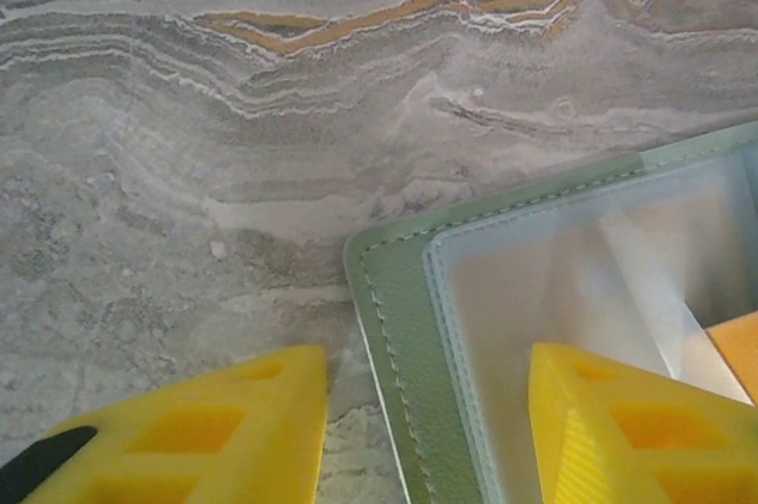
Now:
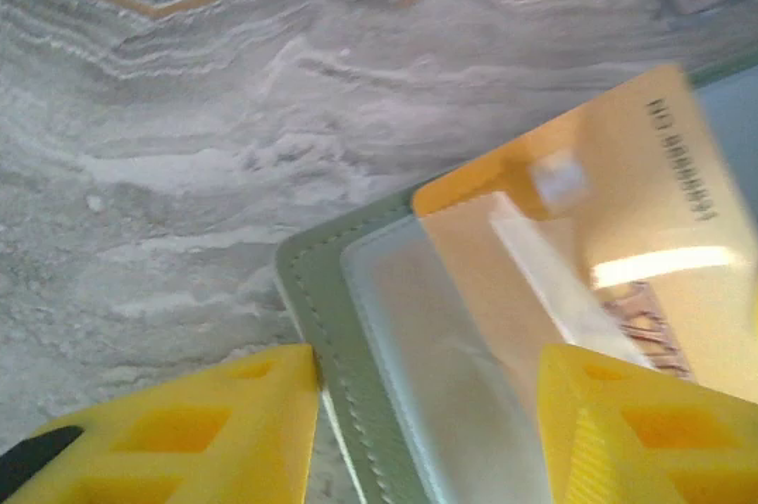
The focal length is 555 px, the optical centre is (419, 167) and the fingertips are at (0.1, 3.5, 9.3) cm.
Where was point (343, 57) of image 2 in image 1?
[476, 97]
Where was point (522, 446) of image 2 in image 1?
out of view
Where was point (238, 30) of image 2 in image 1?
[368, 67]
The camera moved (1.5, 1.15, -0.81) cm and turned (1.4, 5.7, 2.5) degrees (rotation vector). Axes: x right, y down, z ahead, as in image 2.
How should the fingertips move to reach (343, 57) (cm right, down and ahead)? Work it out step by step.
Match in image 1: (476, 97)
Lens distortion: small
Without the rotation = (476, 97) rotated by (-1.4, -5.7, -2.5) degrees = (418, 110)
Parallax in x = 418 - 343 = 75 px
Pixels from centre = 418 - 419 = -1 px
Depth = (focal length * move right - pixels from centre * move ahead) / parallax = (555 * 1.5 - (-1) * (-0.81)) / 75 = (832.5 - 0.81) / 75 = 831.69 / 75 = 11.1 cm
Right of the camera = (x - centre x) * depth / focal length = (343 - 419) * 11.1 / 555 = -1.5 cm
Down from the camera = (y - centre y) * depth / focal length = (57 - 167) * 11.1 / 555 = -2.2 cm
Offset = (right, down, depth) - fingertips = (-1.5, -2.2, 11.1) - (0.1, 3.5, 9.3) = (-1.6, -5.7, 1.8) cm
Is that point where the fingertips would close? no
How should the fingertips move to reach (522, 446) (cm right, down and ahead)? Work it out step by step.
Match in image 1: out of view, so can't triangulate
Estimated depth ≈ 10.6 cm
Right of the camera = (x - centre x) * depth / focal length = (522 - 419) * 10.6 / 555 = 2.0 cm
Down from the camera = (y - centre y) * depth / focal length = (446 - 167) * 10.6 / 555 = 5.3 cm
Offset = (right, down, depth) - fingertips = (2.0, 5.3, 10.6) - (0.1, 3.5, 9.3) = (1.9, 1.8, 1.3) cm
Is that point where the fingertips would close? no
